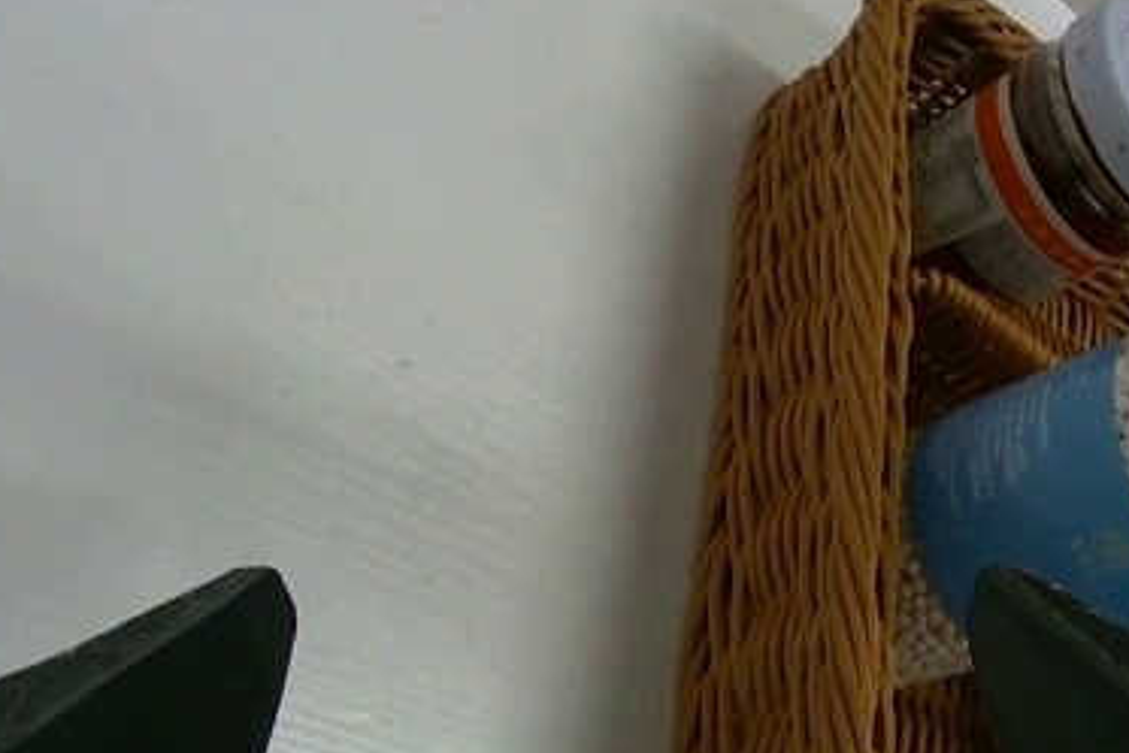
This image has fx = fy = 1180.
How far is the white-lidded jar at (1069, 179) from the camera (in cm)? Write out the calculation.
Actual size ≈ 5.5 cm
Opposite edges: (1016, 68), (1109, 261)
Size in the image = √((1109 − 1016)² + (261 − 68)²) = 214 px
Depth = focal length × actual size ÷ size in the image = 1180 × 5.5 ÷ 214 = 30.3 cm
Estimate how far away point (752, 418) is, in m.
0.280
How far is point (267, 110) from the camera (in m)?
0.251
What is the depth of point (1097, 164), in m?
0.287
